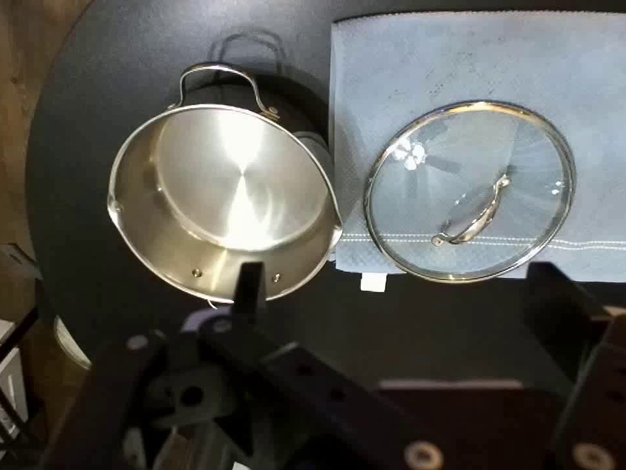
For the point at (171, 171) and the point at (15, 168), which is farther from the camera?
point at (15, 168)
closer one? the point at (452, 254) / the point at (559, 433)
point at (559, 433)
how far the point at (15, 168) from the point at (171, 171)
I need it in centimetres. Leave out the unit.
129.3
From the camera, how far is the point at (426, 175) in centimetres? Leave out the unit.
59.4
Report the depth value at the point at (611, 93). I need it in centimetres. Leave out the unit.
52.6
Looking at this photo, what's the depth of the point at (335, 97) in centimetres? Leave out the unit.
54.9
